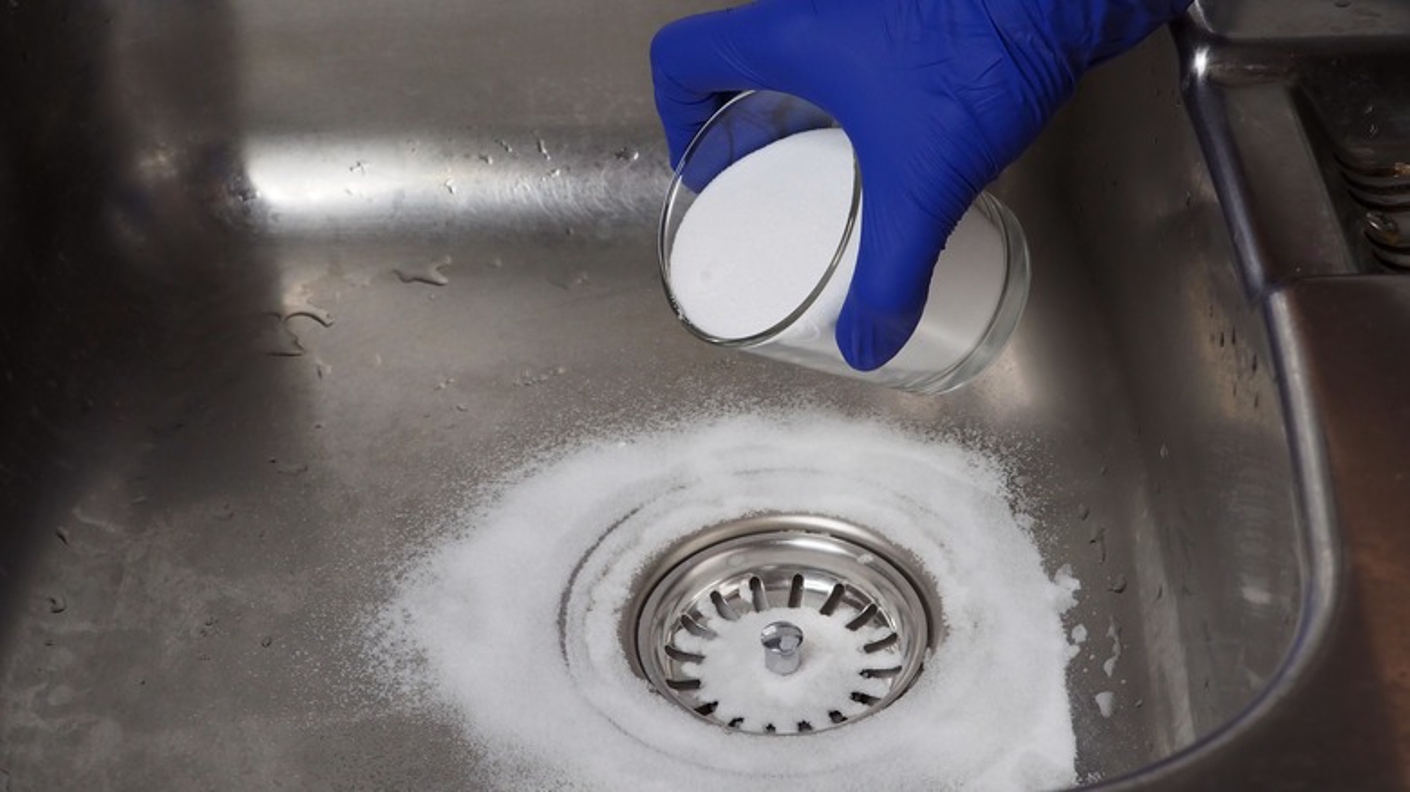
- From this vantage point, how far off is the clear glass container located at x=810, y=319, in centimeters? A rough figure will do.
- The clear glass container located at x=810, y=319 is at a depth of 55 centimetres.
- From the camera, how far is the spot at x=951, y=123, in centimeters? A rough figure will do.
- Relative to the camera, the spot at x=951, y=123 sits at a depth of 56 centimetres.
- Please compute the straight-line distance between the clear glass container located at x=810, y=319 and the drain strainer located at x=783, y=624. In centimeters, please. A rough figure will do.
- Taking depth into account, the clear glass container located at x=810, y=319 and the drain strainer located at x=783, y=624 are 12 centimetres apart.
